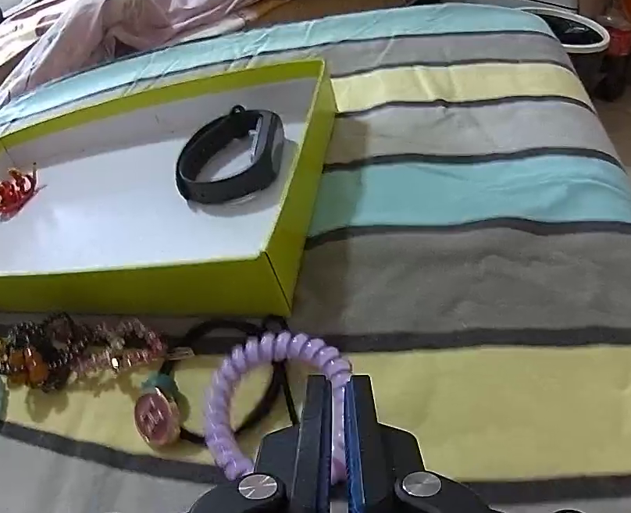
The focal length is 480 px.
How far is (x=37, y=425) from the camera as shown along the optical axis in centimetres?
16.8

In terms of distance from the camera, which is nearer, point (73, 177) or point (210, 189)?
point (210, 189)

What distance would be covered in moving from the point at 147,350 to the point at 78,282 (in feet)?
0.134

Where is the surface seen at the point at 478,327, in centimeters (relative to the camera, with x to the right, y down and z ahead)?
(5.5, 2.4, 15.6)

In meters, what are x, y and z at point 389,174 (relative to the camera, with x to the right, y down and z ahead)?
(0.034, -0.038, 0.220)

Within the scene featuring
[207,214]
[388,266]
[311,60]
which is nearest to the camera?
[388,266]

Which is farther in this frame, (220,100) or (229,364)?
(220,100)

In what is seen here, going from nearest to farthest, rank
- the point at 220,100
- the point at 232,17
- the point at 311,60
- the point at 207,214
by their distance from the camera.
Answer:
the point at 207,214
the point at 311,60
the point at 220,100
the point at 232,17

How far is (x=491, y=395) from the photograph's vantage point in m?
0.139

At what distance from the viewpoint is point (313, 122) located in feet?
0.703

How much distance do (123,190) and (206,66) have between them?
0.156m

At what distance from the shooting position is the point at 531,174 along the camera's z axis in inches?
7.82

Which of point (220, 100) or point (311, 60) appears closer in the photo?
point (311, 60)

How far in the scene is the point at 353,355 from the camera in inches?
6.33

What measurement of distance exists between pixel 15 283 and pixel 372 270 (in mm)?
159

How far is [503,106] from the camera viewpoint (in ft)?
0.791

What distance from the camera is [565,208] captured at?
181mm

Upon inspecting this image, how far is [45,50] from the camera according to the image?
0.651 m

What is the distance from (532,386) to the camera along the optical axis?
0.449ft

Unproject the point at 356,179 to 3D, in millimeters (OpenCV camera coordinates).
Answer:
(19, -36, 223)

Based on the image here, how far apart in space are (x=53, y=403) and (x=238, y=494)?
0.144m

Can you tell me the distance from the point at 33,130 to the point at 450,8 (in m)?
0.347

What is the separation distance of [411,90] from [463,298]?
15.4cm
